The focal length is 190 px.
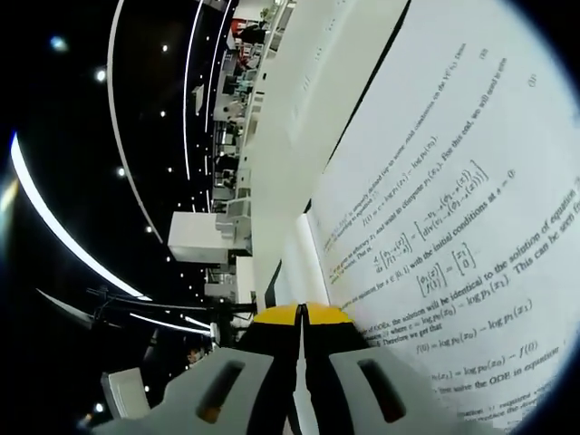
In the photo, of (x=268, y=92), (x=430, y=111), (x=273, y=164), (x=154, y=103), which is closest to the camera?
(x=430, y=111)

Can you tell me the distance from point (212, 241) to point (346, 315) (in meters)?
4.26

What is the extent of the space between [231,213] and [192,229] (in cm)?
147.4

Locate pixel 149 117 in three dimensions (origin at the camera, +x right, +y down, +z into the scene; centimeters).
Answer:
(-278.3, -194.8, 235.6)

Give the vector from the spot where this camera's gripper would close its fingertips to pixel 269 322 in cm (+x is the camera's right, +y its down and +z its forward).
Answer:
(-1.7, -1.4, -4.5)

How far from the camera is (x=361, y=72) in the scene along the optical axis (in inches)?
3.56

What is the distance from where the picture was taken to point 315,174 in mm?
158

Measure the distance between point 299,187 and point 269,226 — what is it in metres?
0.16

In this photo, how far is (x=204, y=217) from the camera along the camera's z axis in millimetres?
4109

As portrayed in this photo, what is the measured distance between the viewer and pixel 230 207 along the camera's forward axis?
3133mm

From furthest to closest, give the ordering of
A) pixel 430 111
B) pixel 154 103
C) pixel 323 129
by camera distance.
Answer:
pixel 154 103 → pixel 323 129 → pixel 430 111

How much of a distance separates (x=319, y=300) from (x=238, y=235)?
3.83 m

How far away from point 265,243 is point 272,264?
0.08 m

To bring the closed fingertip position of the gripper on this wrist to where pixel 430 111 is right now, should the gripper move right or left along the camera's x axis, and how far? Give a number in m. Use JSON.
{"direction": "right", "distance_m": 0.042}

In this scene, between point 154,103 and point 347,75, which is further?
point 154,103

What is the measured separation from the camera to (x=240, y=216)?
129.99 inches

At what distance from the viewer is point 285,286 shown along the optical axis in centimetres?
21.4

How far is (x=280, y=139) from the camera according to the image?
0.29 m

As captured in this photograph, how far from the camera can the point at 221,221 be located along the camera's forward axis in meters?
3.60

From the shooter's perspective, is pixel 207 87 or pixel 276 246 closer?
pixel 276 246

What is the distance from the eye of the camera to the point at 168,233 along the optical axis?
3880mm

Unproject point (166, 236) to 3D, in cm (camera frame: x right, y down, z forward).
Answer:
(-314.6, 35.0, 379.0)

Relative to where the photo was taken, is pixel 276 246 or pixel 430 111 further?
pixel 276 246

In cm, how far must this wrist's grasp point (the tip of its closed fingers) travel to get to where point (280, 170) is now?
20.9

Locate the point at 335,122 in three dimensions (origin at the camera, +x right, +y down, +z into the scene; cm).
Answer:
(2.8, -7.2, 12.4)

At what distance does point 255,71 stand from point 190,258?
4.47 meters

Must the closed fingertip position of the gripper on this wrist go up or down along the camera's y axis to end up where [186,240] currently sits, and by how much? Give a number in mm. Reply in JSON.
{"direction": "down", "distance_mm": 375}
